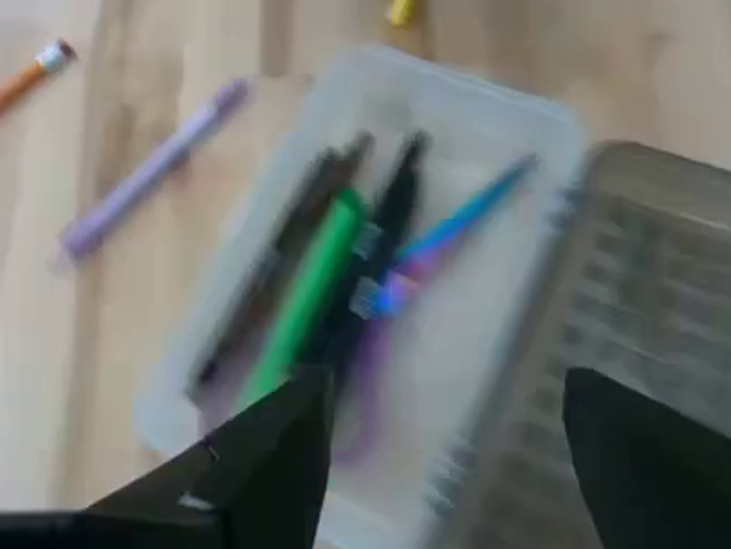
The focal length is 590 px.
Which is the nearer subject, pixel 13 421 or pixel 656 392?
pixel 656 392

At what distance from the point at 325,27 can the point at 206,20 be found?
7.1 centimetres

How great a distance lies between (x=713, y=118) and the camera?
0.30 meters

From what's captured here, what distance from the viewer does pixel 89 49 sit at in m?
0.35

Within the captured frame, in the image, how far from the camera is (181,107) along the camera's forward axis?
0.34 metres

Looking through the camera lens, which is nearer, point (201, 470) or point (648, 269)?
point (201, 470)

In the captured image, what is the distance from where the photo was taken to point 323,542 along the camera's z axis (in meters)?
0.26

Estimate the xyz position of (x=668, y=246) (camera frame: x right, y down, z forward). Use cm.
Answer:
(15.0, -1.4, 28.1)

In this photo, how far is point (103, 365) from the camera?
29.5 cm

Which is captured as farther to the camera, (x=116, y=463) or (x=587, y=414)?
(x=116, y=463)

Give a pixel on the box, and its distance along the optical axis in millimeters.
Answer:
[446,327], 282 millimeters

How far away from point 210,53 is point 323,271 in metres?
0.16

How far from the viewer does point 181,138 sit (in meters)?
0.33

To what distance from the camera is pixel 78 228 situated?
0.32 metres

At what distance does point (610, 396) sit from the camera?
88mm

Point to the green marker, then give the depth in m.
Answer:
(307, 297), 0.277 m

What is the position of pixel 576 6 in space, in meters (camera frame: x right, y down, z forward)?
(0.122, -0.155, 0.333)

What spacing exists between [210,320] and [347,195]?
0.304 feet

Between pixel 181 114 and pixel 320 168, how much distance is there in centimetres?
8.8
